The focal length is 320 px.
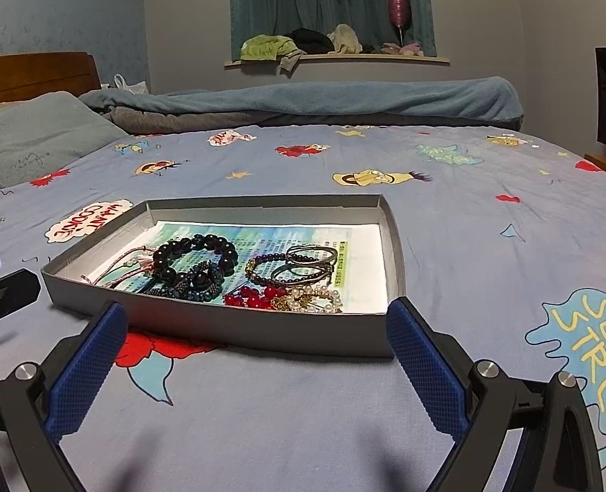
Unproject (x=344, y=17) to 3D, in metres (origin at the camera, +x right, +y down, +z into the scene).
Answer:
(0.438, -1.937, 2.274)

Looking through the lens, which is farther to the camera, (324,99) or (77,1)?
(77,1)

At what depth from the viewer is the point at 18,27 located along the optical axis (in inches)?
32.75

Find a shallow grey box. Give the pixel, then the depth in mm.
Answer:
[258, 332], 187 mm

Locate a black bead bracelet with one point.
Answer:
(200, 254)

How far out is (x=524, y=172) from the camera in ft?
1.587

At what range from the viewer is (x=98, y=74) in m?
1.521

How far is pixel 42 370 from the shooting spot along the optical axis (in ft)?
0.196

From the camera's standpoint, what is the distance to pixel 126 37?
67.11 inches

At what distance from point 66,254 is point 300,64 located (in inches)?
85.78

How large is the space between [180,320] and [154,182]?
1.507 feet

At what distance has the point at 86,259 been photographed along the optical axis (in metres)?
0.279

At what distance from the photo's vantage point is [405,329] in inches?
4.02

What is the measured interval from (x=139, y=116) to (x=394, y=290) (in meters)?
1.274

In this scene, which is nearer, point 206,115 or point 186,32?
point 206,115

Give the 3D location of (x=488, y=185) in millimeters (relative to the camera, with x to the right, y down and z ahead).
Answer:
(294, -85, 440)

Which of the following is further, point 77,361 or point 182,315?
point 182,315

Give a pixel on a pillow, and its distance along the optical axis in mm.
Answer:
(32,143), 699 mm

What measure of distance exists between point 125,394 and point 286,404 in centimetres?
9.4

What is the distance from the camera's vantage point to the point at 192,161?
0.705 m
